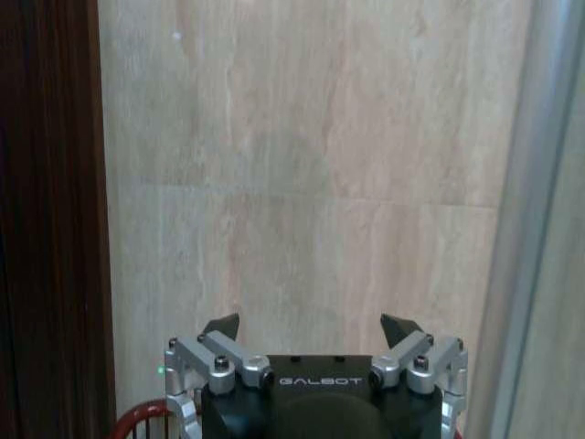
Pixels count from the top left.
Prompt: Is the spot at pixel [286, 298] in front of the spot at pixel [220, 21], as seen from the camera? True or false?
Response: False.

Prompt: Is the spot at pixel [396, 365] in front of the spot at pixel [81, 399], as seen from the camera? True or false?
Response: True.

Prompt: Is the spot at pixel [514, 134] in front of the spot at pixel [350, 377], as seen from the camera? True or false?
Response: False.

Prompt: Depth reading at the spot at pixel [418, 283], in cm? Digits only.
Response: 38

